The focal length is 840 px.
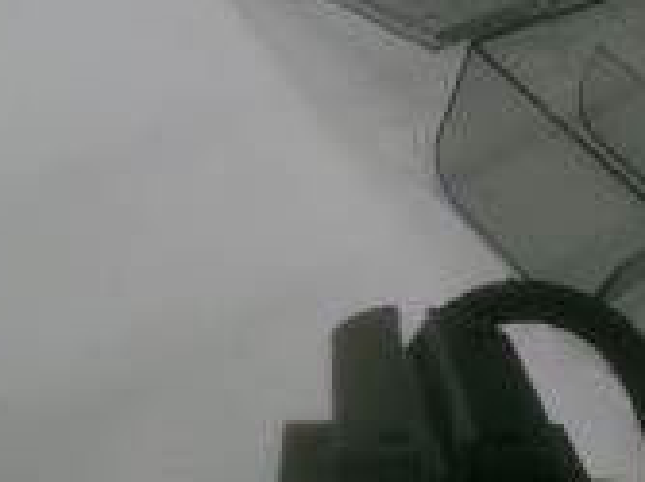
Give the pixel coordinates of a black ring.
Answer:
(600, 337)

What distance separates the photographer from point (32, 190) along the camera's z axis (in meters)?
0.20

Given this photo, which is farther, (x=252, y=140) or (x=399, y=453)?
(x=252, y=140)

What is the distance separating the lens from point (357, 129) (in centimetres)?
23.9

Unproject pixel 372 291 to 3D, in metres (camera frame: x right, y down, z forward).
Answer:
(0.012, 0.012, 0.203)

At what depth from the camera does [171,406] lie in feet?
0.56

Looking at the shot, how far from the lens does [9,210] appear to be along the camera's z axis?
197mm

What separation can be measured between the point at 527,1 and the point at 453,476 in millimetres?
172

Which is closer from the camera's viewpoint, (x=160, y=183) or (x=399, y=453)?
(x=399, y=453)

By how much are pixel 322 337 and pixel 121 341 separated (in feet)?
0.15

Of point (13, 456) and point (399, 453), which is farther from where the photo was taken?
point (13, 456)

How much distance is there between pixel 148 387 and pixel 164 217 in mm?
47

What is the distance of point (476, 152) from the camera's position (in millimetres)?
210

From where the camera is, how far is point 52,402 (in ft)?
0.55

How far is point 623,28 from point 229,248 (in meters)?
0.14

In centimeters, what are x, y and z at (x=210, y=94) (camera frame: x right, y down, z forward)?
(-3.1, -4.0, 23.6)

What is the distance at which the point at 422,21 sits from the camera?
211 mm

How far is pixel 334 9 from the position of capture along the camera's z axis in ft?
0.89
